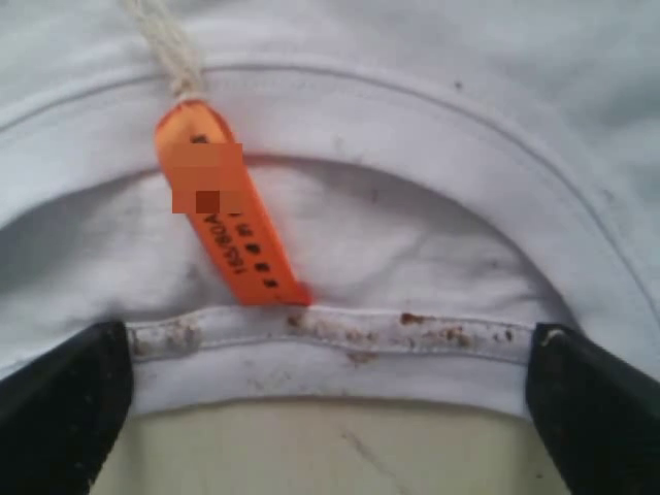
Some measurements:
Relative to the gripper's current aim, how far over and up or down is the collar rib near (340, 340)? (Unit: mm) Right: 1 mm, up: 9 mm
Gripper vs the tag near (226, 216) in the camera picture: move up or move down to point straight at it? Up
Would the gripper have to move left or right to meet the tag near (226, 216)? Left
